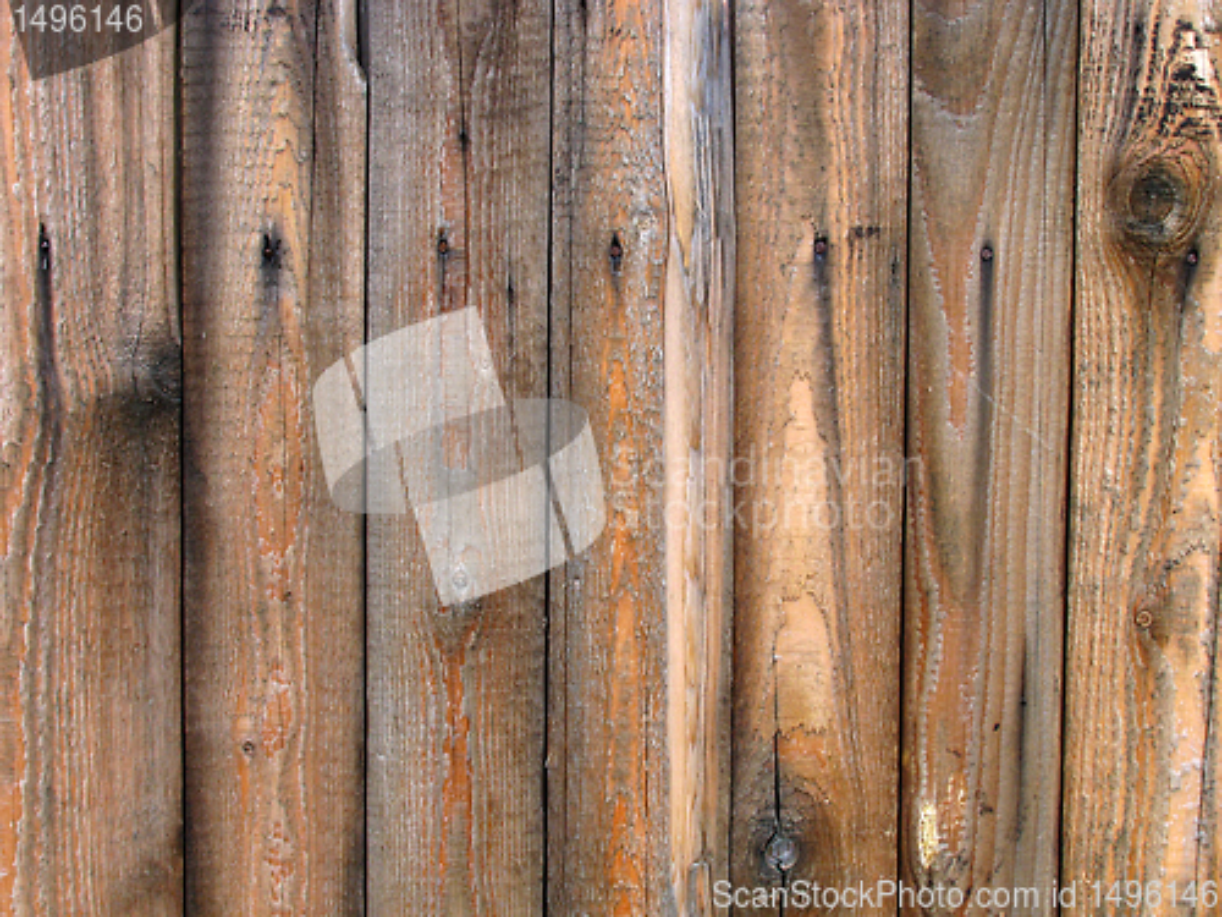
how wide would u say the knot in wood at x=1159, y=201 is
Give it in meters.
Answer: 0.051
